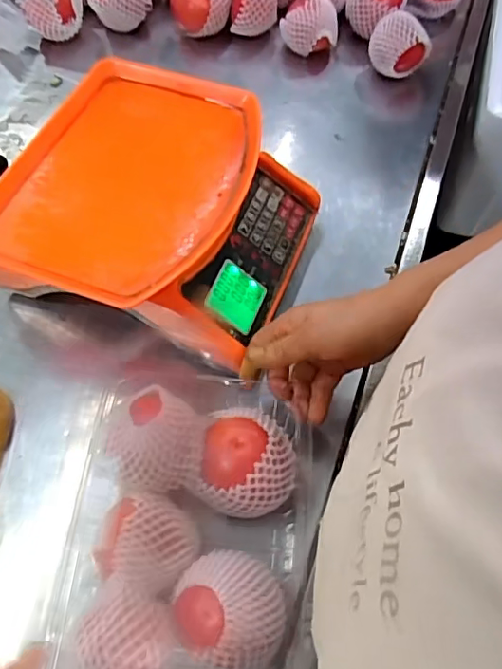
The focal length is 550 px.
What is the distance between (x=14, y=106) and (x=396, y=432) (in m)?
0.727

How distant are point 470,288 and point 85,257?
1.102ft

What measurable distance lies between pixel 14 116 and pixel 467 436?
0.746 m

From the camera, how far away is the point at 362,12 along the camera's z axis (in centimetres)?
77.0

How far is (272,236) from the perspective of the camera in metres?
0.576

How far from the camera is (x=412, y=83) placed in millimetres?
759

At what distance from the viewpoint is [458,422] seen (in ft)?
0.715

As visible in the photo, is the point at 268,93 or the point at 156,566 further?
the point at 268,93

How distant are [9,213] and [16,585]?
12.87 inches

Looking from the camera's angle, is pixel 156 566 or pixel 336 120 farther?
pixel 336 120

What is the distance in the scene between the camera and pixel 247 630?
383 millimetres

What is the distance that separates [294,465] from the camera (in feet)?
1.506

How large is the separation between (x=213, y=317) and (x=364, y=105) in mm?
420

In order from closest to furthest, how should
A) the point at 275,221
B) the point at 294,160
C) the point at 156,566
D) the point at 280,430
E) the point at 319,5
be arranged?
the point at 156,566
the point at 280,430
the point at 275,221
the point at 294,160
the point at 319,5

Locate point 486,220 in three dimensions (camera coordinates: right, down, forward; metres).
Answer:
(0.363, -0.176, 0.849)

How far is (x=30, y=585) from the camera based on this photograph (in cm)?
46.9

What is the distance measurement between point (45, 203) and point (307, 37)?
47.3 cm

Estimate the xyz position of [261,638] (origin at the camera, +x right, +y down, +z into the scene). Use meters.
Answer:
(0.007, 0.212, 0.385)

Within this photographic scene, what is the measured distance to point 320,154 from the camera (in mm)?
696

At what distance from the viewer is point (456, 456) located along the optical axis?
0.211 m

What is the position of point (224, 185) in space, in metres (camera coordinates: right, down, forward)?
(-0.026, -0.144, 0.525)

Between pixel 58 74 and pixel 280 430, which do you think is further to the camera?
pixel 58 74

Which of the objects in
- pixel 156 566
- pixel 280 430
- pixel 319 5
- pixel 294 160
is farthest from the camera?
pixel 319 5
